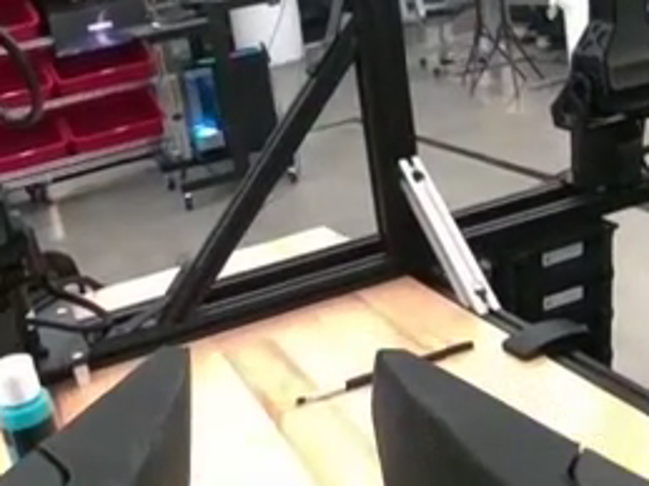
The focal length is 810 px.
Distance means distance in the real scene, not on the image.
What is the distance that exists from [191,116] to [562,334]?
12.128 feet

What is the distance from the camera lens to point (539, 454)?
7.6 cm

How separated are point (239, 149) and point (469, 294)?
3.44 metres

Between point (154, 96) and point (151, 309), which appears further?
point (154, 96)

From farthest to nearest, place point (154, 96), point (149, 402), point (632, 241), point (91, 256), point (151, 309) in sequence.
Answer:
point (154, 96) → point (91, 256) → point (632, 241) → point (151, 309) → point (149, 402)

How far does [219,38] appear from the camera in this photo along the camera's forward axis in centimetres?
384.7

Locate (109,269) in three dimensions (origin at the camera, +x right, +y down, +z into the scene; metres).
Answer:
(-0.902, 0.109, 3.303)

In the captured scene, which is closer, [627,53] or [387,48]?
[387,48]

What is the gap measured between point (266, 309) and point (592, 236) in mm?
334

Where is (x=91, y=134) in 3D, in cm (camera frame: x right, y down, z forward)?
(-120.3, -56.2, 406.6)

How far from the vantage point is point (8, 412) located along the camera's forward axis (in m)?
0.46

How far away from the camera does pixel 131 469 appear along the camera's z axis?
0.228 feet

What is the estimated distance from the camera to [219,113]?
4.01 meters

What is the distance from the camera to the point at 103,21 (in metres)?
3.65

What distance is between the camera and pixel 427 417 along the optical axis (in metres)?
0.09

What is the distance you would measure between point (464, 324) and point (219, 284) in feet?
0.74

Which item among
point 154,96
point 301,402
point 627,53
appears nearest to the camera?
point 301,402

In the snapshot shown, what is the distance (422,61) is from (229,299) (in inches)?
182.77

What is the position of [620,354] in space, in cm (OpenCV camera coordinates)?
(72.4, 27.8, 213.3)

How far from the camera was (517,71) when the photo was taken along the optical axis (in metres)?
4.78

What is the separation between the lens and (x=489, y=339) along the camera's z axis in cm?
62.9

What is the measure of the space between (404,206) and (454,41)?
4558 millimetres

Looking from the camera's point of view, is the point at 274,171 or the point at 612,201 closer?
the point at 274,171
